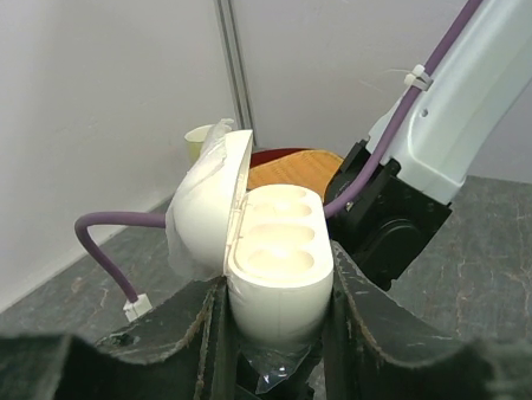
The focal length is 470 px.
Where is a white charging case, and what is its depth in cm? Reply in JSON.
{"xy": [264, 233], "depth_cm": 11.2}
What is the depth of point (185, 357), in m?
0.07
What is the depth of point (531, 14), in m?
0.27
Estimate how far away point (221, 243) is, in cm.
10.4
